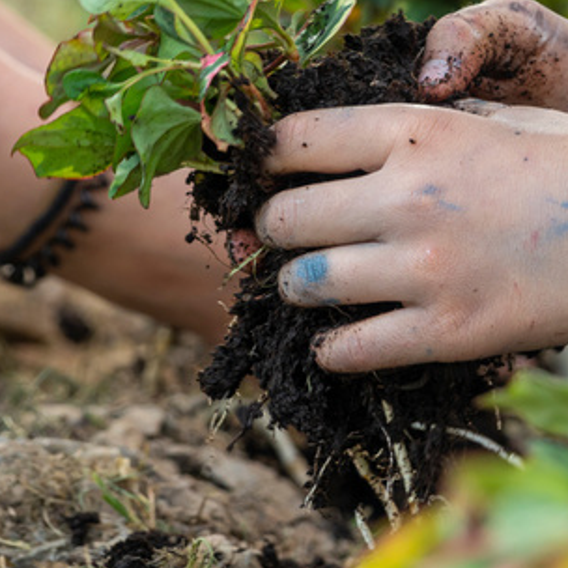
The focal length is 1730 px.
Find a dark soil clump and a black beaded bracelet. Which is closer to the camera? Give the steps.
Dark soil clump: at (294, 331), depth ≈ 49.9 cm
Black beaded bracelet: at (47, 234), depth ≈ 65.8 cm
Compare the depths: 49.9 < 65.8
Answer: dark soil clump
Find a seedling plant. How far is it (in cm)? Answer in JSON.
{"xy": [269, 62], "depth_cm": 51.5}
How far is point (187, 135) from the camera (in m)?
0.492
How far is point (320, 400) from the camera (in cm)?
50.0
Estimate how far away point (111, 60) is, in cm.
50.3
